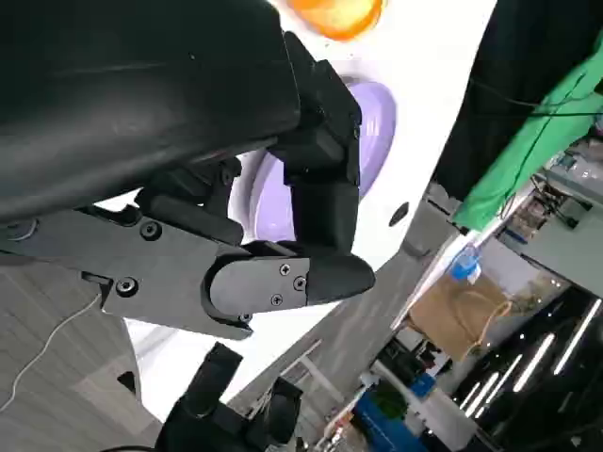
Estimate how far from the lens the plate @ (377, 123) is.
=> About 38.1 centimeters.
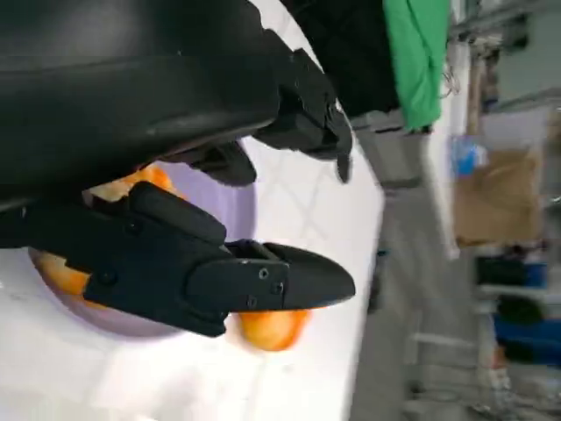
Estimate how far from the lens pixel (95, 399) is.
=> About 22.5 centimeters.
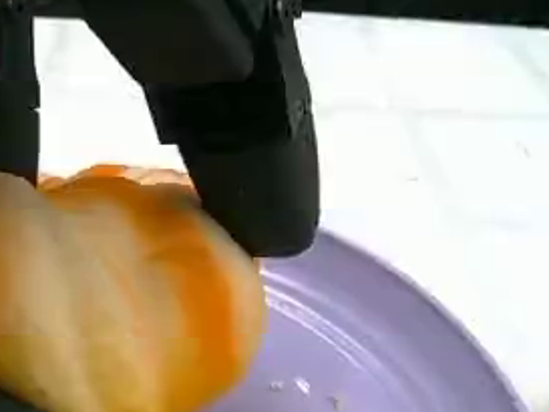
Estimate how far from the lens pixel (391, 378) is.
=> About 24.7 centimeters.
